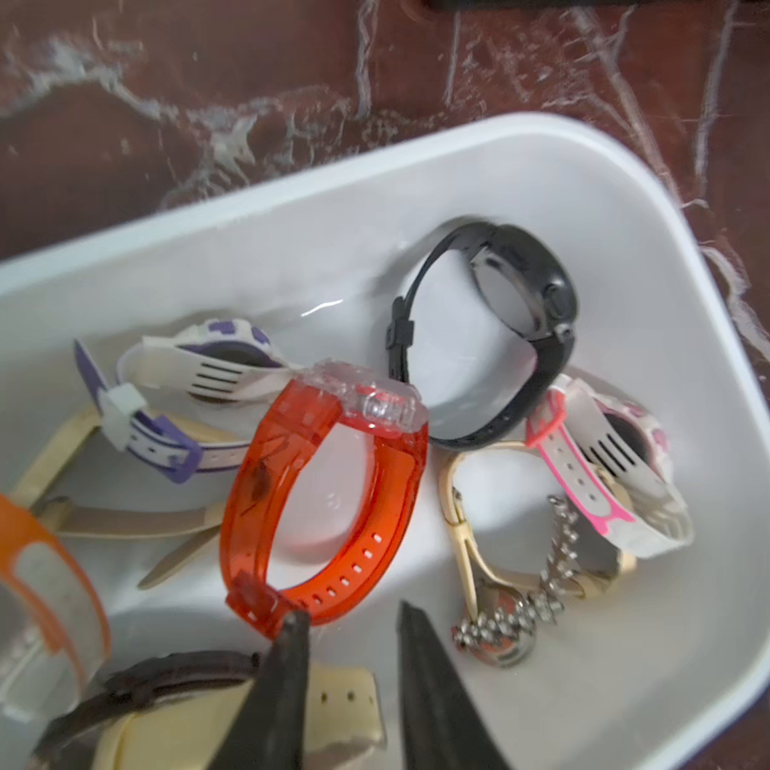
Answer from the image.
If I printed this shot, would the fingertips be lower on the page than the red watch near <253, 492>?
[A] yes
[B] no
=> [A] yes
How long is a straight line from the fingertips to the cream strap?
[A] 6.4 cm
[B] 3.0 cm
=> [B] 3.0 cm
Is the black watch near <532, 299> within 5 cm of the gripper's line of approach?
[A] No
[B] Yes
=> [A] No
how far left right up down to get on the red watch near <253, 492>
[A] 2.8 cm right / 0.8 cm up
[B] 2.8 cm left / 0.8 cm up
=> [B] 2.8 cm left / 0.8 cm up
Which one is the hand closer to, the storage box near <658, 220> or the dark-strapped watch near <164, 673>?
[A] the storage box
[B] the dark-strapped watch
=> [B] the dark-strapped watch
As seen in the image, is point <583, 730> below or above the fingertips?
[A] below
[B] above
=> [A] below
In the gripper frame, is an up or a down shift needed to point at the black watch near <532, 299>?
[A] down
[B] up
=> [B] up
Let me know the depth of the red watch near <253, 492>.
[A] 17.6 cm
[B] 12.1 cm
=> [B] 12.1 cm
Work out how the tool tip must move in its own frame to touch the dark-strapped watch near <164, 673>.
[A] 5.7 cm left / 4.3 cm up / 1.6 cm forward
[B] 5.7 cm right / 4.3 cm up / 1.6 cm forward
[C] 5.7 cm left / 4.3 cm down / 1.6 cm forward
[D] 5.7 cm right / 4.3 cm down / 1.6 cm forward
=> [C] 5.7 cm left / 4.3 cm down / 1.6 cm forward
